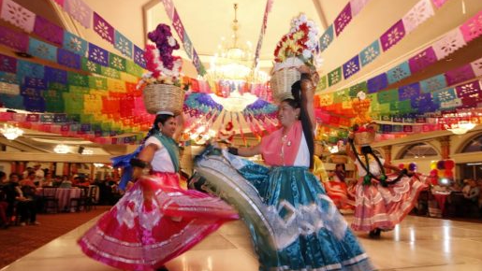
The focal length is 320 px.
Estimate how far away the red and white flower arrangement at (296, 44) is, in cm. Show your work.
Edge pixels: (301, 13), (302, 63)
Actual span ≈ 30.5 cm
Apparent span = √((302 - 301)² + (63 - 13)²) = 50 px
Distance from the camera = focal length · actual span / apparent span = 320 · 30.5 / 50 = 195.2 cm
